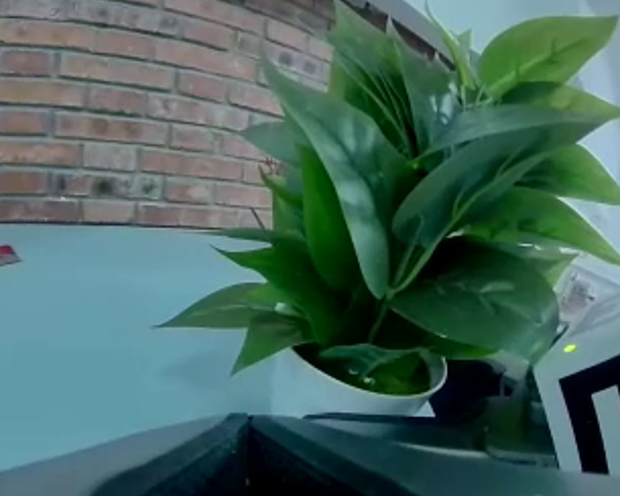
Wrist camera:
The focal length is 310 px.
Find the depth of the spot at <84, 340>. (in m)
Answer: 0.222 metres
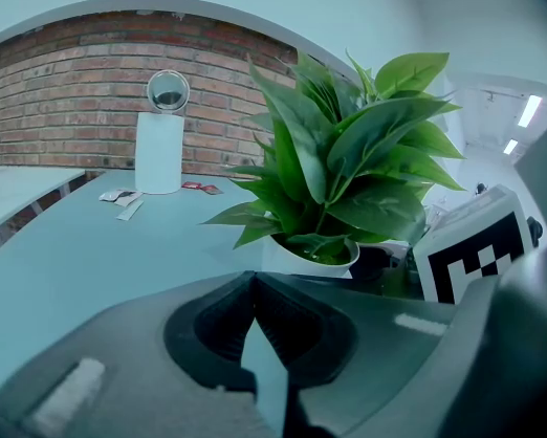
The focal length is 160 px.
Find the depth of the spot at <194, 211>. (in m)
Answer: 0.331 metres
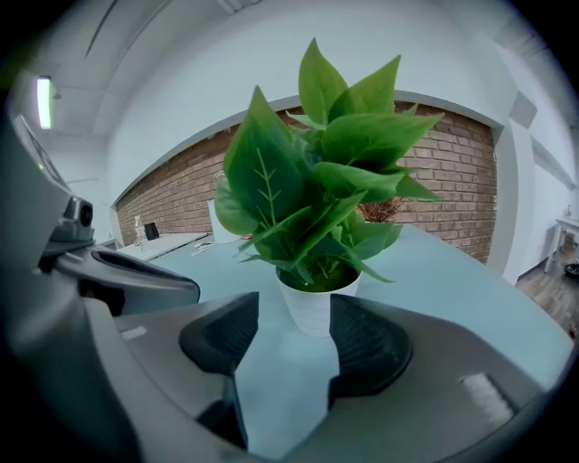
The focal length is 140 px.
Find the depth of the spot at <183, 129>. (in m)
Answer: 0.649 metres
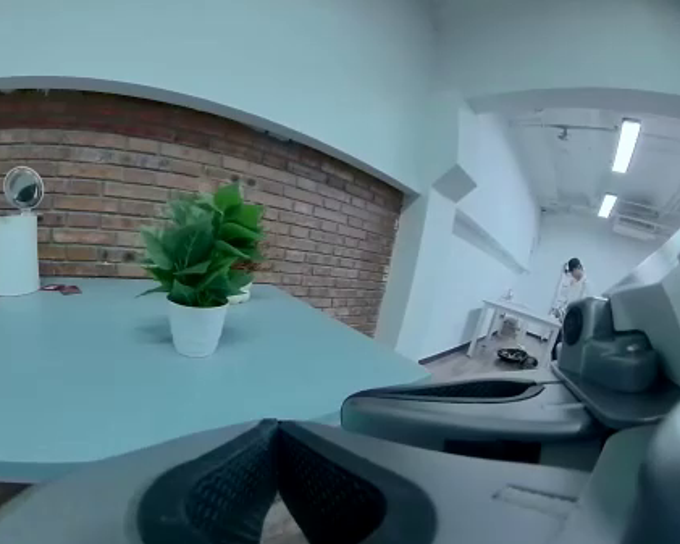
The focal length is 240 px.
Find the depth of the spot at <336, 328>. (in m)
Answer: 0.659 metres
